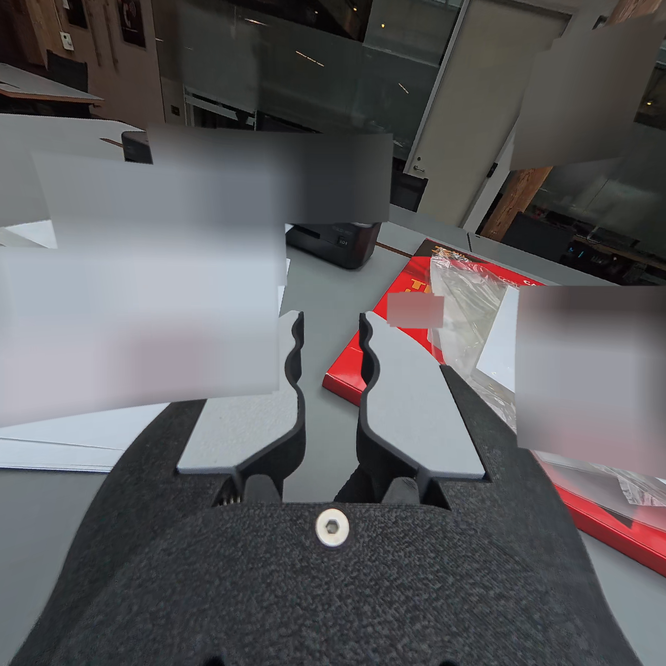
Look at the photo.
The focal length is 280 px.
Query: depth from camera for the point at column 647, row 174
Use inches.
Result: 117.4 in
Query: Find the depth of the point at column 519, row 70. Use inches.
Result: 111.8 in
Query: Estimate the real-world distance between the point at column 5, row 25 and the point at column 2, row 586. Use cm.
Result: 738.6 cm
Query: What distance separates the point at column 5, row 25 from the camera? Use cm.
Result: 394.2 cm
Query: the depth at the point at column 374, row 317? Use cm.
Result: 12.2 cm
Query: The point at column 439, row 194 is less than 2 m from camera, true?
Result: Nope
